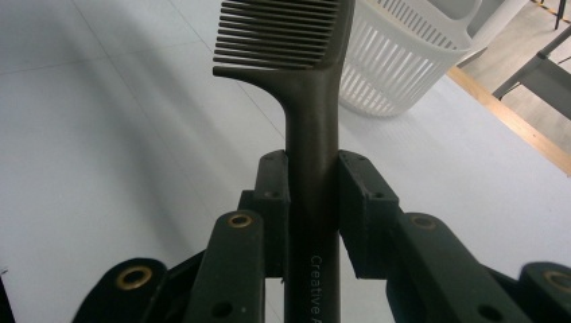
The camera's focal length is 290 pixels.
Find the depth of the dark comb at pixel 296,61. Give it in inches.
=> 3.5
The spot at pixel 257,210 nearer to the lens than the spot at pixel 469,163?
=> Yes
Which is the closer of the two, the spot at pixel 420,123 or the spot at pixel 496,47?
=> spot at pixel 420,123
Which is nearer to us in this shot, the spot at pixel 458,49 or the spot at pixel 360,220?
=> spot at pixel 360,220
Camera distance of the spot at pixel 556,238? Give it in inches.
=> 11.3
